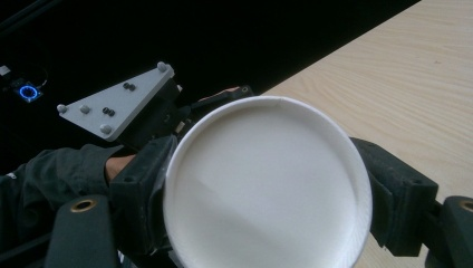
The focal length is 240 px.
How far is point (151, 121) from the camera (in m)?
0.17
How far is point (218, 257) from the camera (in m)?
0.07
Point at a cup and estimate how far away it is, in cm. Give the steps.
Position in the image: (262, 184)
Opposite edges: (166, 182), (368, 182)
Apparent span = 368 - 166 = 202 px
Physical span: about 5.9 cm
Depth = focal length * physical span / apparent span = 240 * 5.9 / 202 = 7.0 cm
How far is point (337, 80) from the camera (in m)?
0.41
